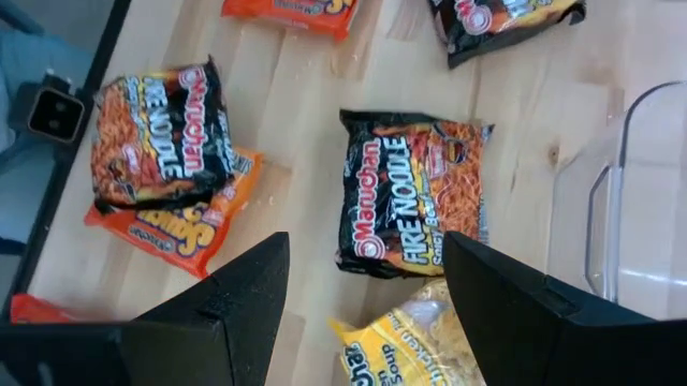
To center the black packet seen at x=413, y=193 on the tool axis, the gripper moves 4.6 centimetres right and 3.9 centimetres down.
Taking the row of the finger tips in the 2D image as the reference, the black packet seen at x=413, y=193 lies above it.
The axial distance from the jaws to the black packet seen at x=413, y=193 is 15.7 centimetres.
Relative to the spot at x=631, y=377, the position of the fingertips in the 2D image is higher.
